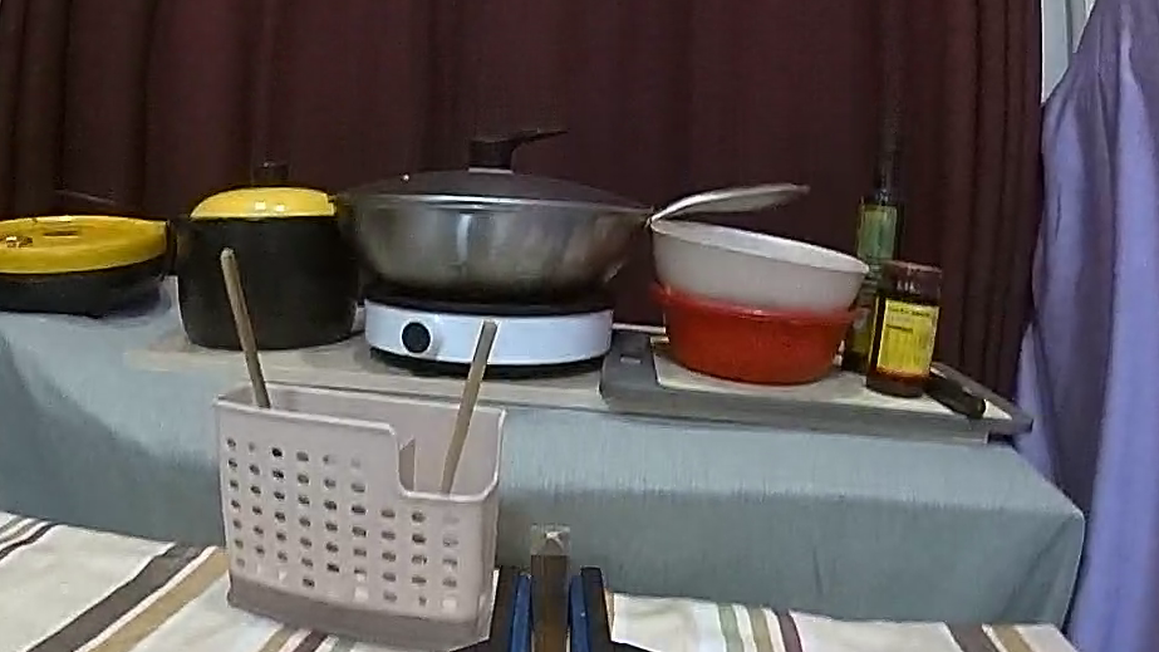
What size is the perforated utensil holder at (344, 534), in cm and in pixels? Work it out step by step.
True size: about 15.9 cm
Opposite edges: (345, 634), (362, 392)
Size in pixels = sqrt((362 - 345)^2 + (634 - 392)^2) = 243 px
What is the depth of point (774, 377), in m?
0.710
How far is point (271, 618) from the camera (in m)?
0.486
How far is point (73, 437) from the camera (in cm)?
67.2
